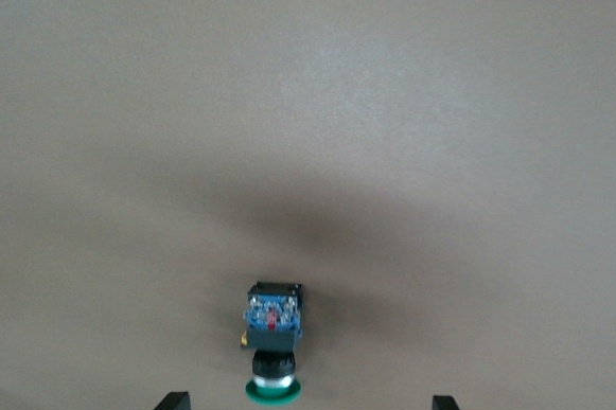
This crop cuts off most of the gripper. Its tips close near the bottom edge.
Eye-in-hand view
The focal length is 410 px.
**Question:** Still short of the button near (273,350) after the jaws advance 7 cm straight ahead?
**Answer:** yes

**Question:** how much do we shift the wrist sideways to center the fingers on the button near (273,350)
[centimeters]
**Answer:** left by 3.3 cm

